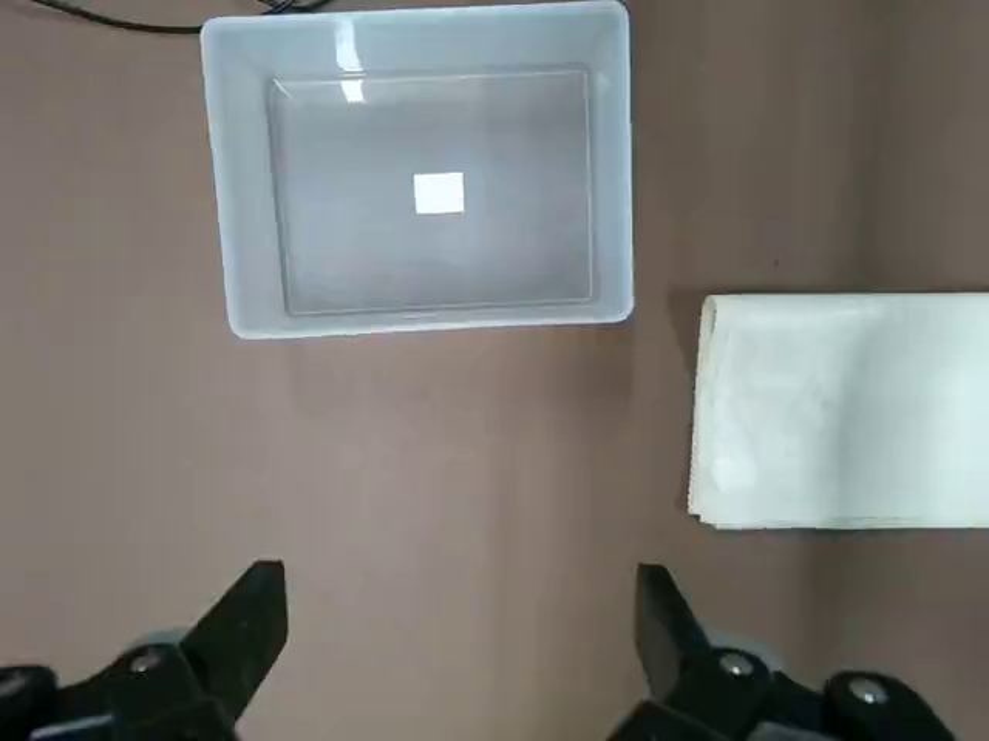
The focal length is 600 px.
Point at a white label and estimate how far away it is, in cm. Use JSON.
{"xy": [439, 193], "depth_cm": 56.5}
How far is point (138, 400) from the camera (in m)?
0.582
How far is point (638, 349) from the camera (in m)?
0.584
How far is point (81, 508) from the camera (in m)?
0.594
